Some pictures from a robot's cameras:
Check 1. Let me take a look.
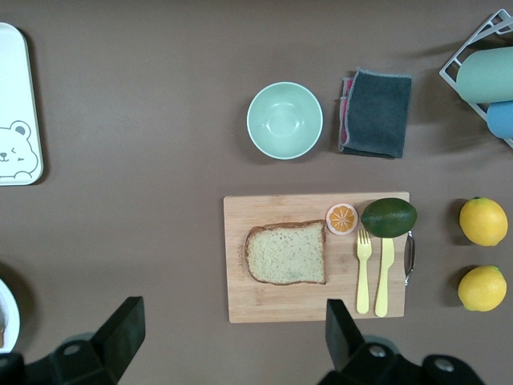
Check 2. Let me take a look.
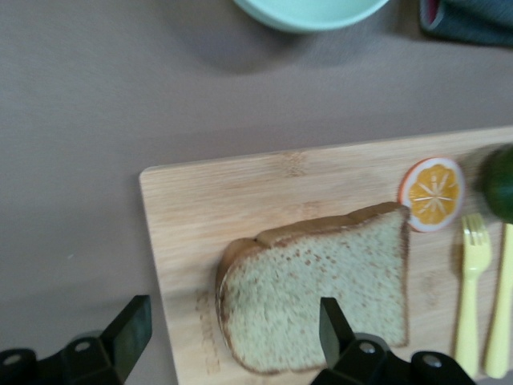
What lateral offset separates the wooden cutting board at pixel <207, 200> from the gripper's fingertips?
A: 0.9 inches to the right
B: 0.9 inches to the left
B: 0.9 inches to the left
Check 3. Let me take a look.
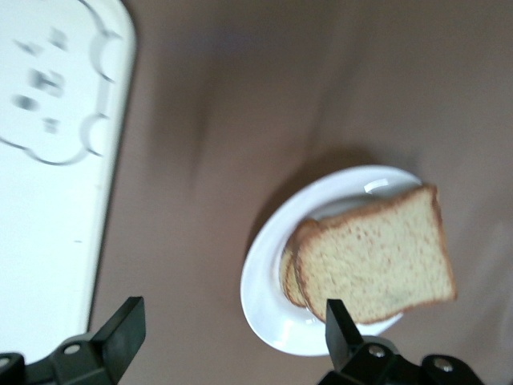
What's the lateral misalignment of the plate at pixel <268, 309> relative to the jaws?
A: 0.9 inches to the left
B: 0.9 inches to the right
B: 0.9 inches to the right
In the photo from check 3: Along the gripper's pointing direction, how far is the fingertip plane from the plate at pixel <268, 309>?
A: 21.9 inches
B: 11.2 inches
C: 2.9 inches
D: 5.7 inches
D: 5.7 inches
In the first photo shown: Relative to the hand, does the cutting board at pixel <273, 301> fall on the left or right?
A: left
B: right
B: right
